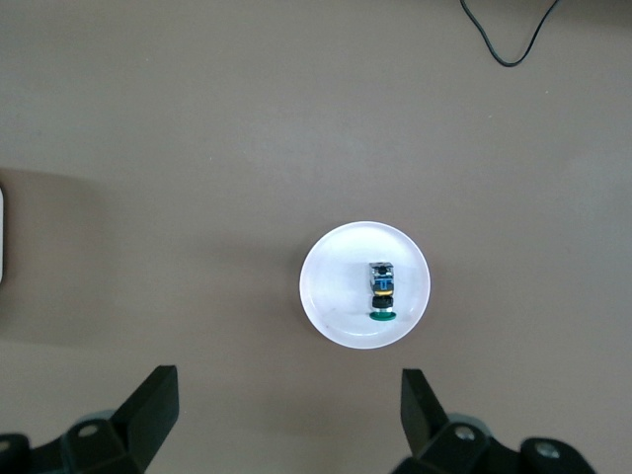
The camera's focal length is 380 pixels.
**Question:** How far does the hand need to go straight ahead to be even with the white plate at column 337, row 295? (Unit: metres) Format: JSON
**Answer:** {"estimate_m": 0.388}

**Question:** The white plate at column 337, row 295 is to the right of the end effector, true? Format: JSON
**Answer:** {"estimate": true}

